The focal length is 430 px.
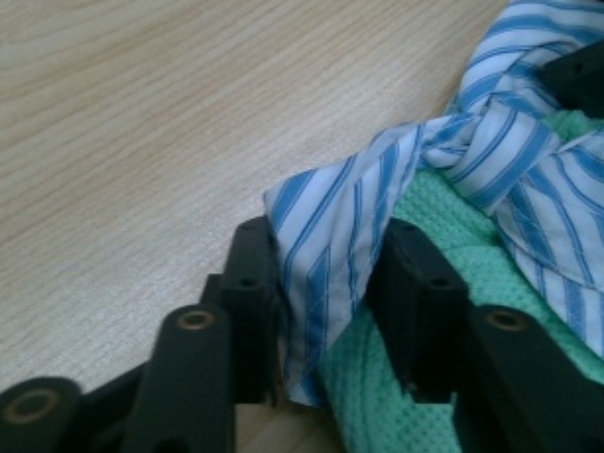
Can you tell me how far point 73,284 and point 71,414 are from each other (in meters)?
0.059

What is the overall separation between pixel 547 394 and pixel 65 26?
14.0cm

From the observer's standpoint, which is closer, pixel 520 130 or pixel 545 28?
pixel 520 130

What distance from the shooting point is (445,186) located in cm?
10.0

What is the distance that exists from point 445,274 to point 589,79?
0.203 ft

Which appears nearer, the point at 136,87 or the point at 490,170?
the point at 490,170

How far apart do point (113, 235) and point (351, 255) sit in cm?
6.4

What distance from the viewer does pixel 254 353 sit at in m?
0.071

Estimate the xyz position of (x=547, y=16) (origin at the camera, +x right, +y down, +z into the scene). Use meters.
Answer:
(0.069, -0.059, 0.123)

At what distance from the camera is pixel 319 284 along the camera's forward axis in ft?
0.265

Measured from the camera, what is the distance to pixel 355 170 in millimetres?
86

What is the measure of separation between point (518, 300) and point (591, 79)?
2.03 inches

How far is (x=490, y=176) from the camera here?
0.096 meters

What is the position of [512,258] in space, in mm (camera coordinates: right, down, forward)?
(46, 7, 96)

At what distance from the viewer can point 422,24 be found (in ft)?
0.439

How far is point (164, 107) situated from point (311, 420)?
0.298ft

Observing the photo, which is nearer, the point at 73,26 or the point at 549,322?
the point at 549,322

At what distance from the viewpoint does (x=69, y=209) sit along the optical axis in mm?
107

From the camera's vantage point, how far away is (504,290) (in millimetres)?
94

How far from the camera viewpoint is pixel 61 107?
0.368ft

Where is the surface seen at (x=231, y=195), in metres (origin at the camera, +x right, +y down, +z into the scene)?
(-0.019, -0.008, 0.114)
